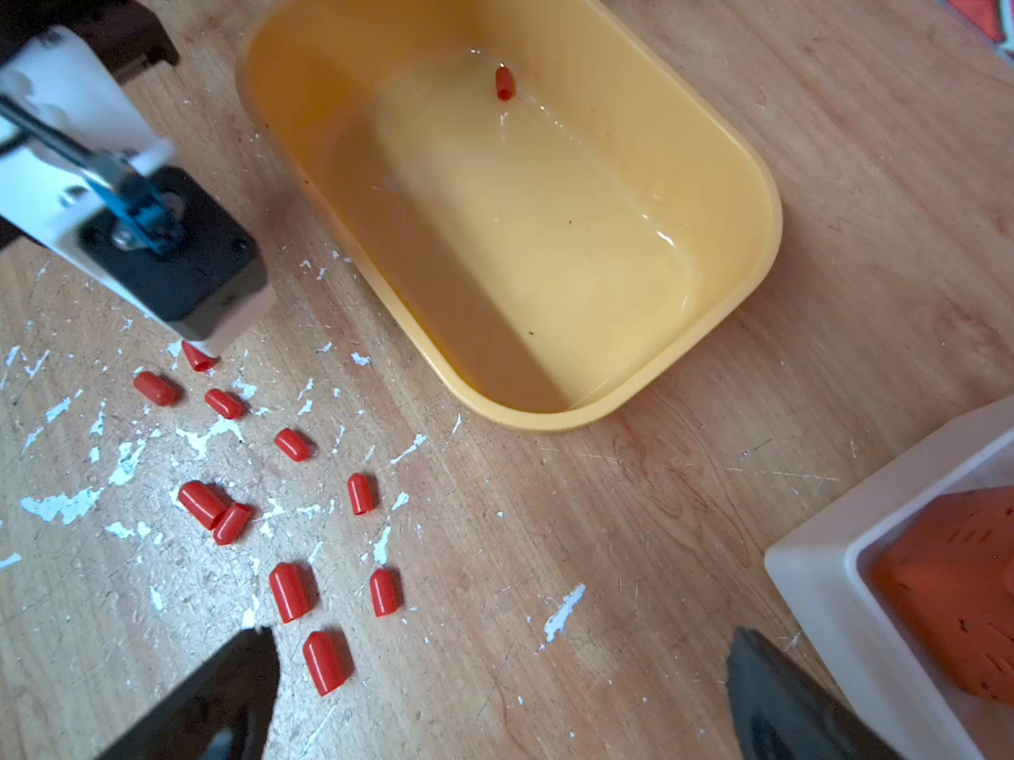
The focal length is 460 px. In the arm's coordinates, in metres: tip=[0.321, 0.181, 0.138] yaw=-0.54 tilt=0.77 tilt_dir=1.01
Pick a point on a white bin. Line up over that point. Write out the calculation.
White bin: pixel (812, 564)
Where the gripper would land: (506, 602)
Gap right in the picture ≈ 0.114 m
Gap up in the picture ≈ 0.017 m
Picture right, in the arm's axes = (cos(yaw), sin(yaw)) = (cos(-0.54), sin(-0.54)) = (0.858, -0.514)
Picture up, in the arm's axes = (-sin(yaw), cos(yaw)) = (0.514, 0.858)
Move = gap right × picture right + gap up × picture up = 0.114 × (0.858, -0.514) + 0.017 × (0.514, 0.858) = (0.107, -0.044) m
New position = tip + move = (0.321, 0.181) + (0.107, -0.044) = (0.428, 0.137) m
Distance to move = √(0.107² + (-0.044)²) = 0.116 m
Already lined up (within 0.02 m)? 0.116 ≥ 0.02, so no
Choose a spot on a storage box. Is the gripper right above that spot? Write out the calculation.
Storage box: pixel (577, 279)
Where the gripper would land: (506, 602)
Gap right in the picture ≈ 0.038 m
Gap up in the picture ≈ 0.156 m
Picture right, in the arm's axes = (cos(yaw), sin(yaw)) = (cos(-0.54), sin(-0.54)) = (0.858, -0.514)
Picture up, in the arm's axes = (-sin(yaw), cos(yaw)) = (0.514, 0.858)
Move = gap right × picture right + gap up × picture up = 0.038 × (0.858, -0.514) + 0.156 × (0.514, 0.858) = (0.113, 0.114) m
New position = tip + move = (0.321, 0.181) + (0.113, 0.114) = (0.434, 0.295) m
Distance to move = √(0.113² + 0.114²) = 0.161 m
Lined up (within 0.02 m)? 0.161 ≥ 0.02, so no
